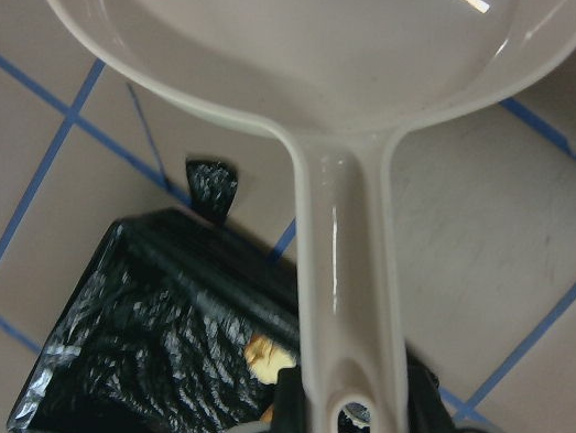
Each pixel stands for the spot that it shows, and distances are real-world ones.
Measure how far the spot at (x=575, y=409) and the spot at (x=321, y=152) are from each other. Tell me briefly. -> Just about 0.439 m.
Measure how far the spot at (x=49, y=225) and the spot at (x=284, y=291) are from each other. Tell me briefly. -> Just about 0.254 m.
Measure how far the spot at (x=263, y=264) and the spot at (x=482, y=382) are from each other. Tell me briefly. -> Just about 0.234 m.
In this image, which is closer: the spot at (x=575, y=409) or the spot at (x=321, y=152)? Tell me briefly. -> It's the spot at (x=321, y=152).
